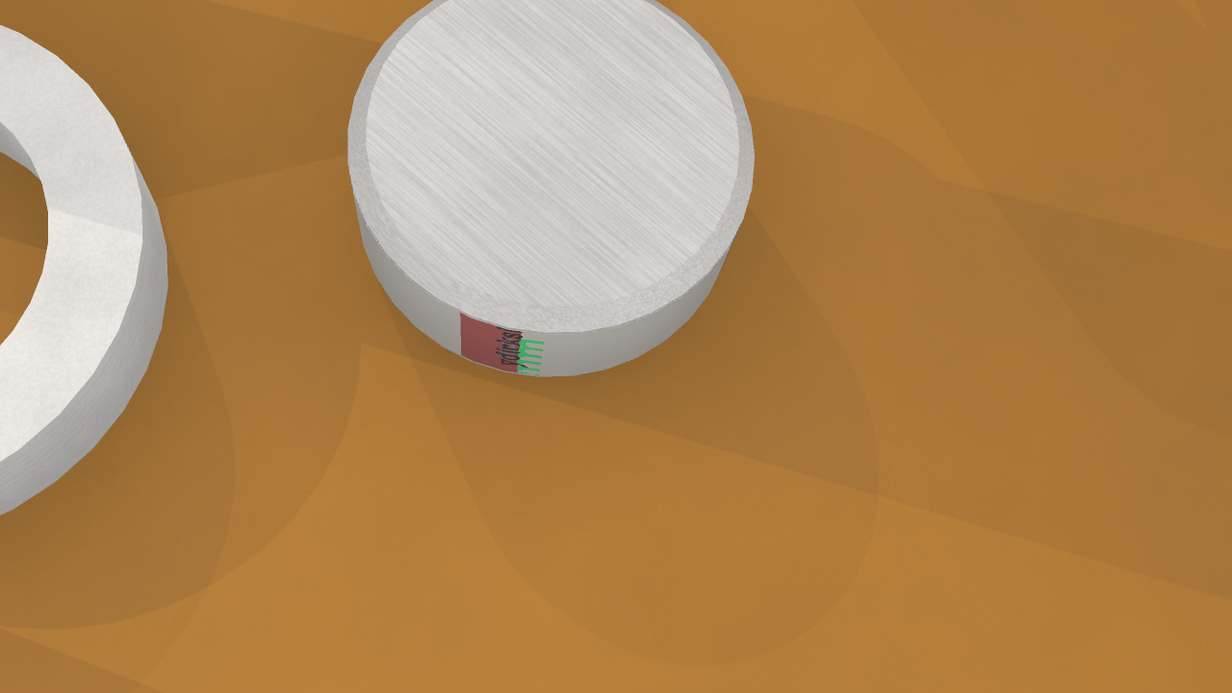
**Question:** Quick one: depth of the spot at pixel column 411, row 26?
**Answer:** roughly 28.0 cm

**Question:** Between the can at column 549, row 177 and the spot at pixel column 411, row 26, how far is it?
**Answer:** roughly 4.5 cm

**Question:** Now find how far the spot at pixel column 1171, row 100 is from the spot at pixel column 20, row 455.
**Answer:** roughly 27.8 cm

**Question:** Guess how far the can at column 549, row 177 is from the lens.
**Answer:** roughly 27.1 cm

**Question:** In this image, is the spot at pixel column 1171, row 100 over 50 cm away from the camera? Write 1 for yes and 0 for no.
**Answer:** 0

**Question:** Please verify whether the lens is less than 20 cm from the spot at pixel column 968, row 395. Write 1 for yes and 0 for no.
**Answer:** 0

